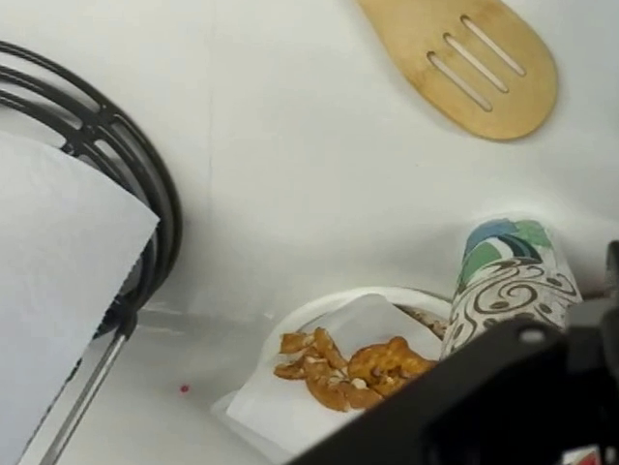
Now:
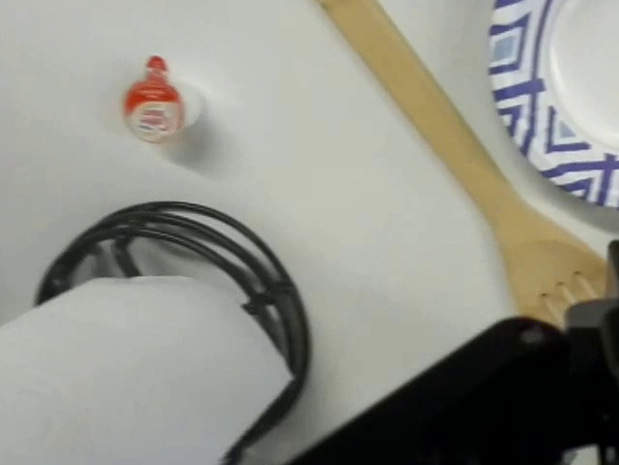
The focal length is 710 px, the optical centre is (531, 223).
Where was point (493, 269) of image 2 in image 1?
[361, 36]
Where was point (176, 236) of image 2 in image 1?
out of view
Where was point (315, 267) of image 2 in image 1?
[140, 83]
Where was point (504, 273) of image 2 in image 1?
[374, 34]
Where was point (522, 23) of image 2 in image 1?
out of view
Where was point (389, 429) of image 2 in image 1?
on the gripper
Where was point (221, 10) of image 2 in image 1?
out of view
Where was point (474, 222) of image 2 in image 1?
out of view
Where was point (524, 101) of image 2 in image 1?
out of view
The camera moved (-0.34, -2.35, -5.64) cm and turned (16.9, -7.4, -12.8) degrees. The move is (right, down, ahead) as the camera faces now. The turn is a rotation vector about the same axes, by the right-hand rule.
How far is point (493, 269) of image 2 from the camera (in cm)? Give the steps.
Same point in image 1: (361, 36)
Lens distortion: small
With the camera's turn undone = (361, 36) rotated by (-16.9, 7.4, 12.8) degrees = (480, 229)
Disparity in y = 229 - 269 = -40 px
Pixels from centre = 229 - 223 = 6 px
Depth = (focal length × move down - pixels from centre × move ahead) / disparity = (710 × (-2.35) - 6 × (-5.64)) / (-40) = (-1668.5 - (-33.84)) / (-40) = -1634.66 / (-40) = 40.9 cm
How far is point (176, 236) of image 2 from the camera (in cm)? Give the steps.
Same point in image 1: out of view, so can't triangulate
Depth by eye ≈ 40.4 cm
